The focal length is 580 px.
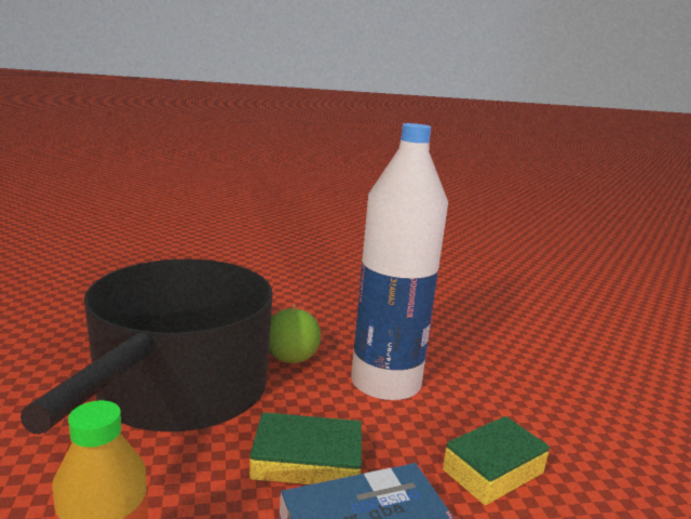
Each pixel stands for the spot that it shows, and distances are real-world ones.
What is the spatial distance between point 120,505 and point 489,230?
3.692 feet

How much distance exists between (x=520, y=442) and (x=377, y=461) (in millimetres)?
143

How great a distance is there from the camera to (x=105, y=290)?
66.5 centimetres

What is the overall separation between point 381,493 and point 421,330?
0.21m

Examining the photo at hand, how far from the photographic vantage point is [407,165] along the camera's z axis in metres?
0.60

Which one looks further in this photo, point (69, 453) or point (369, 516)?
point (369, 516)

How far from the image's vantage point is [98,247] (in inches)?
41.83

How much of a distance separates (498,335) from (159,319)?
48.0 centimetres

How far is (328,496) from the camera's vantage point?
1.569ft

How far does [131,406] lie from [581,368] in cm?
57.3

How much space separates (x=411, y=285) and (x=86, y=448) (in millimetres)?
368

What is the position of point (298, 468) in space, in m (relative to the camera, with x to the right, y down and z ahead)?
(-0.043, 0.192, 0.531)

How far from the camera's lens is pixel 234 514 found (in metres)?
0.50

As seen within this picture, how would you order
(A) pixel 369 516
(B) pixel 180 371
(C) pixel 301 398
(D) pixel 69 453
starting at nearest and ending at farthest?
(D) pixel 69 453, (A) pixel 369 516, (B) pixel 180 371, (C) pixel 301 398

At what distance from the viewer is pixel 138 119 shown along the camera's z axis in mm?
2518

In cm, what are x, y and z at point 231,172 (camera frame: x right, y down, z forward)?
(-33.7, -25.7, 171.0)

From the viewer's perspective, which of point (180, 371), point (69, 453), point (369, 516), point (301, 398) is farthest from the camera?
point (301, 398)

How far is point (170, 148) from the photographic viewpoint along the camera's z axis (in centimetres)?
197.1

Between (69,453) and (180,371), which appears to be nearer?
(69,453)

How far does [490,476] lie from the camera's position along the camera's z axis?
0.52 meters

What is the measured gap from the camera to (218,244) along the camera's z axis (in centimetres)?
112.3

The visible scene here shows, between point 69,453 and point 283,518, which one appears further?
point 283,518

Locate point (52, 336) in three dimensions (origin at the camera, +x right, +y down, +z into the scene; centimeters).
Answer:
(-38.2, 10.0, 75.2)
